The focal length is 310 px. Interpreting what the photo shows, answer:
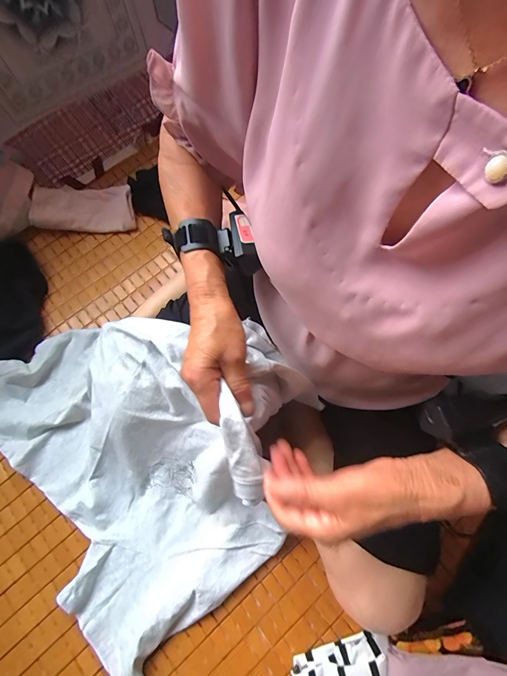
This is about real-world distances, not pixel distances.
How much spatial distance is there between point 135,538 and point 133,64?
0.98m

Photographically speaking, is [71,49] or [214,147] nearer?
[214,147]

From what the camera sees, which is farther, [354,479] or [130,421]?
[130,421]

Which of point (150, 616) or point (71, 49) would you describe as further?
point (71, 49)

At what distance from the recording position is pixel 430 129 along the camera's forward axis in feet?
0.45

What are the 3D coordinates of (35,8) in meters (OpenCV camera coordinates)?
(-0.398, -0.602, 0.566)

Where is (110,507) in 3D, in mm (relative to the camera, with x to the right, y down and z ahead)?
(-227, 270, 493)

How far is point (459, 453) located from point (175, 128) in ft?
1.30

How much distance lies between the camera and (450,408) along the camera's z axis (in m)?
0.26

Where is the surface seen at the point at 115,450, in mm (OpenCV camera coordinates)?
(-214, 175, 483)

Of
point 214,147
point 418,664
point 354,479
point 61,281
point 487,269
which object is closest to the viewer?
point 487,269

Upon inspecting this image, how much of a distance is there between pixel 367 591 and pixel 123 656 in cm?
36.2

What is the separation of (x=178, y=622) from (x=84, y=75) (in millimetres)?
1046

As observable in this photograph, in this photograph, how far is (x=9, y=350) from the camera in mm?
552

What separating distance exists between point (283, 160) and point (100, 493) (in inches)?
21.06

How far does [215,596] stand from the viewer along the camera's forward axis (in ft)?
1.46

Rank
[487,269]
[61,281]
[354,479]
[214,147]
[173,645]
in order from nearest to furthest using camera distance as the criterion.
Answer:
[487,269] < [354,479] < [214,147] < [173,645] < [61,281]

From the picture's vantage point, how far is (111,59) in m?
0.69

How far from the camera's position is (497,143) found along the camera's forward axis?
0.12 meters

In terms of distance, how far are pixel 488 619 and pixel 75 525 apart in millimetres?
611

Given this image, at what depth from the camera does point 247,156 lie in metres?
0.26

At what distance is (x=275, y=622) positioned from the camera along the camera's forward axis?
453 mm

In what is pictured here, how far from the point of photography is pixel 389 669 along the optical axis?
15.68 inches
